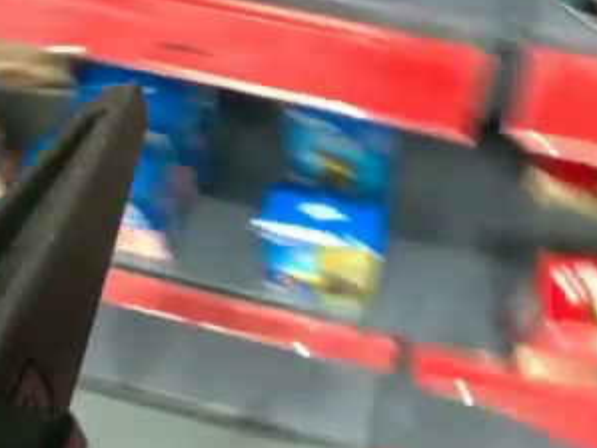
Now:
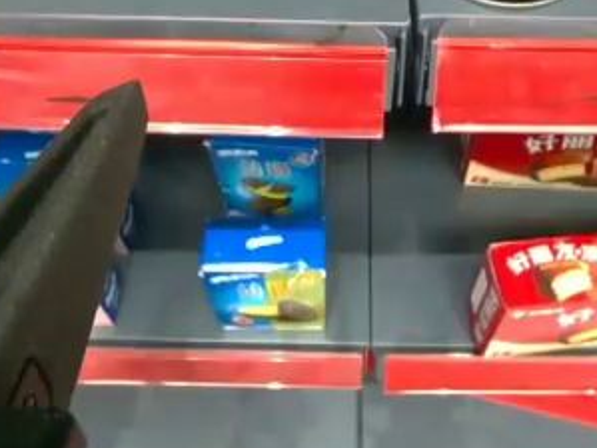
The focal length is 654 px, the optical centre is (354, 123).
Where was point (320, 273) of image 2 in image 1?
[371, 253]
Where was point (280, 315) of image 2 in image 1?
[325, 284]
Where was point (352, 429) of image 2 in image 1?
[369, 407]
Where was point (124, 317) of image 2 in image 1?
[181, 255]
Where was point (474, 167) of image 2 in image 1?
[550, 187]
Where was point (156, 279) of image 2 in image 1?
[216, 226]
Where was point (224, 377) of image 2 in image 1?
[262, 332]
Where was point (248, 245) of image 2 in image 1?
[307, 212]
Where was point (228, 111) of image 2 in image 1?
[310, 85]
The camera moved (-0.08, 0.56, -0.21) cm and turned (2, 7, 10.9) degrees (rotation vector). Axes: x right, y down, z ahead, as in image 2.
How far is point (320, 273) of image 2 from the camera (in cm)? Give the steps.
Same point in image 1: (371, 253)
Lens distortion: small
Without the rotation = (371, 253) rotated by (-2, -7, -10.9) degrees = (318, 279)
Shift in y = 279 − 273 = 6 px, too small to triangulate
Depth by eye ≈ 50.4 cm
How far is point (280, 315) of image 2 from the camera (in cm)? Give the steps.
Same point in image 1: (325, 284)
Lens distortion: small
Without the rotation = (325, 284) rotated by (-2, -7, -10.9) degrees = (278, 320)
Shift in y = 320 − 315 = 5 px, too small to triangulate
Depth by eye ≈ 56.9 cm
